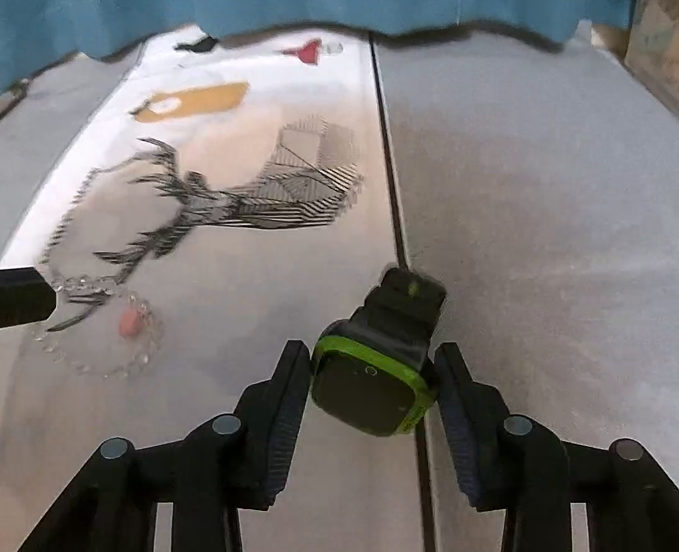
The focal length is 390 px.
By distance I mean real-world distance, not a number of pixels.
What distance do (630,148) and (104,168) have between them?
17.85 inches

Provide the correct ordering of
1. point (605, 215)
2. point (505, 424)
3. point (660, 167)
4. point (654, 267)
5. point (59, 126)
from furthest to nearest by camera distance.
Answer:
point (59, 126) → point (660, 167) → point (605, 215) → point (654, 267) → point (505, 424)

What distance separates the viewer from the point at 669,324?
160 mm

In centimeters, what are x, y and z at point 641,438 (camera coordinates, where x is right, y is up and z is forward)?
(13.9, -8.0, 13.0)

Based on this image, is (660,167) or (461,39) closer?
(660,167)

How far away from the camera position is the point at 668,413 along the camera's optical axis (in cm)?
13.2

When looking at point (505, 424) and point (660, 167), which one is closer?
point (505, 424)

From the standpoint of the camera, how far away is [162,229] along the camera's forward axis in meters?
0.228

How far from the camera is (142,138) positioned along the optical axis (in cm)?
29.7

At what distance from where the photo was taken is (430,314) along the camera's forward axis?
119 mm

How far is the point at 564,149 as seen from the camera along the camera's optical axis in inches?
10.02

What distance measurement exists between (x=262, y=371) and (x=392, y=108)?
0.232m

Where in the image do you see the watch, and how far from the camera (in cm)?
(368, 388), 10.7 cm

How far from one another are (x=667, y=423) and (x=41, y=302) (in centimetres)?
30.3

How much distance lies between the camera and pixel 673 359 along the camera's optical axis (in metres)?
0.148

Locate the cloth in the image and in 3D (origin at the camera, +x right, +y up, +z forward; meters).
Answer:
[242,262], at (-0.053, 0.007, 0.209)

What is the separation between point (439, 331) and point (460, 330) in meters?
0.010

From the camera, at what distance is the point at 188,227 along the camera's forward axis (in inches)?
8.92

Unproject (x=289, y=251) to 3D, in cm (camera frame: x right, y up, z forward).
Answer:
(-2.7, 1.3, 21.1)

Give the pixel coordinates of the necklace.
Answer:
(116, 325)
